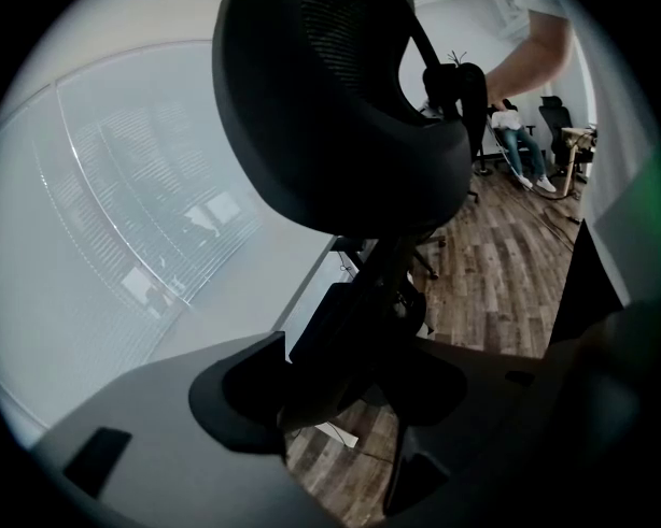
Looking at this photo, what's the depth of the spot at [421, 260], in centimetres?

About 118.2 cm.

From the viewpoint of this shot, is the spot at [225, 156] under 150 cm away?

Yes

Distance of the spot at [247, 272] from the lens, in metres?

The depth is 0.566 m.

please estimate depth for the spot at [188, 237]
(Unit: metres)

It's about 0.610 m away.

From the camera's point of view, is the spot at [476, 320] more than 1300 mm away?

No

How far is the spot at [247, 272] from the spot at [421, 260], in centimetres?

Around 120.1 cm.

